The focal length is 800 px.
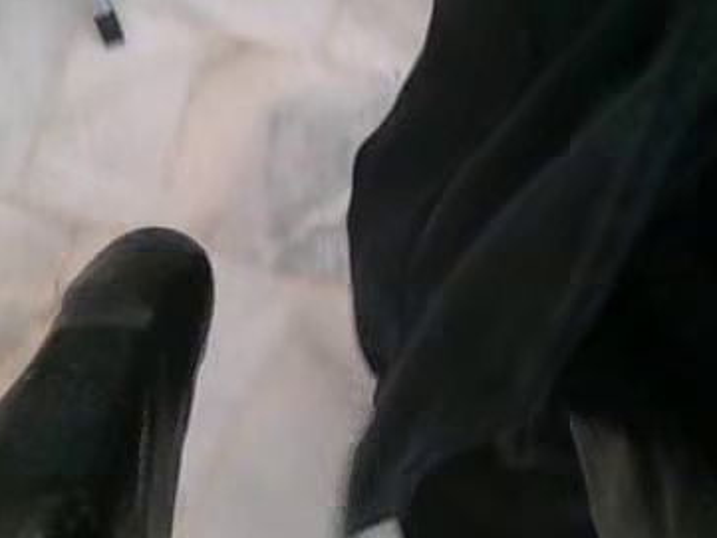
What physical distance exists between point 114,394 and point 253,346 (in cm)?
66.7

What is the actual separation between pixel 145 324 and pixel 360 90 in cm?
76.6

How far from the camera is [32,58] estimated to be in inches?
31.44

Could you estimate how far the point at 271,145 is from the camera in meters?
0.79

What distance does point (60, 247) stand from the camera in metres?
0.74

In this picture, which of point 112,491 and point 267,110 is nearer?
point 112,491

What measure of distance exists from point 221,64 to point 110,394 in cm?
78.9

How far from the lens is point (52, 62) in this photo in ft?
2.62

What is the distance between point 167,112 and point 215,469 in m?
0.35

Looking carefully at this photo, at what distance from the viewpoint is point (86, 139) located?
0.78 meters

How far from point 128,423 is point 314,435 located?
0.65 metres

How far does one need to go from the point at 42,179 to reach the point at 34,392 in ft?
2.49

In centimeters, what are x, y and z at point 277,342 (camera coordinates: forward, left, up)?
(72.5, 7.5, -6.7)

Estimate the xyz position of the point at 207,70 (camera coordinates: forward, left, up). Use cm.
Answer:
(80.8, 15.6, 20.4)

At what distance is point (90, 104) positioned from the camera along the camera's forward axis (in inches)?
31.01

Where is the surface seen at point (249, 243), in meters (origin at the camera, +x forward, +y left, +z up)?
(0.754, 0.105, 0.025)

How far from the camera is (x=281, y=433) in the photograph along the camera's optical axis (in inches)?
27.52

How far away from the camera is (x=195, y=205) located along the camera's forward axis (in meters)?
0.76

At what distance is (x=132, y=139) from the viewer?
779 millimetres
